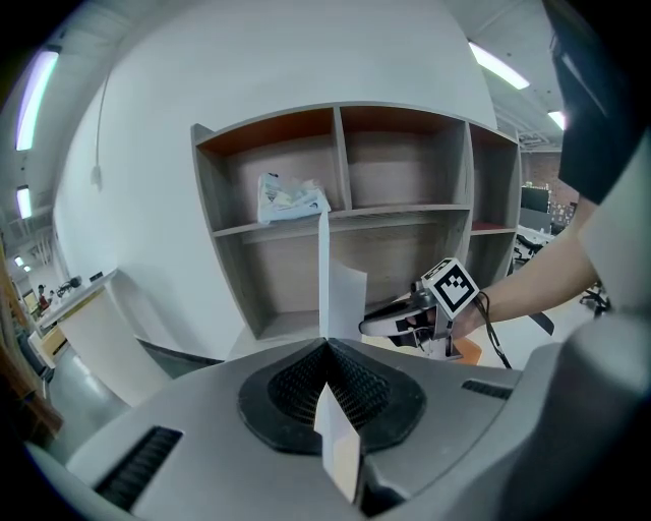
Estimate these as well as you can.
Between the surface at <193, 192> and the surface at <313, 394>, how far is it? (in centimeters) 60.2 cm.
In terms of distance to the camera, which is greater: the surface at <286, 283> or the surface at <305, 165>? The surface at <286, 283>.
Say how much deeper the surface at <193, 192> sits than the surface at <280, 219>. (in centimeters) 12.1 cm.
